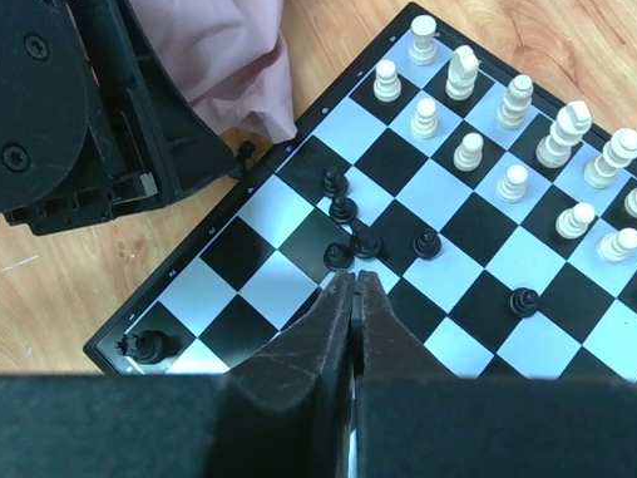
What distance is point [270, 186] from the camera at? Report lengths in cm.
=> 31.8 cm
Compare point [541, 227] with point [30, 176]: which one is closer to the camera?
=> point [30, 176]
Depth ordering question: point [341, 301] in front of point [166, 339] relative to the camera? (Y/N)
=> Y
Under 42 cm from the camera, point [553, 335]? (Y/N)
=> Y
